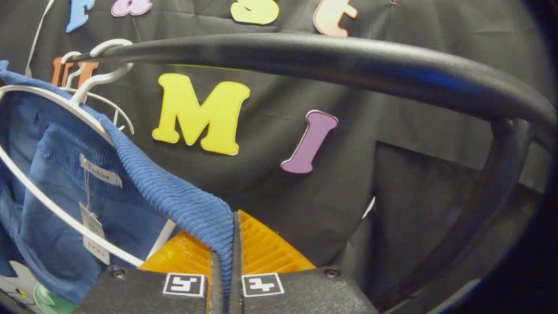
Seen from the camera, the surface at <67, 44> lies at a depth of 45.9 cm.
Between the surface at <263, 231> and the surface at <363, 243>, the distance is 86.3 cm.
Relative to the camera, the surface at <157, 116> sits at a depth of 70.3 cm.
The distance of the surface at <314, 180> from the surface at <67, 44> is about 121.5 cm.
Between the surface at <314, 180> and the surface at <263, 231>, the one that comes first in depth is the surface at <263, 231>.
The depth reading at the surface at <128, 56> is 11.7 cm.
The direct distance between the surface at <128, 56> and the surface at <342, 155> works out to 79.7 cm.
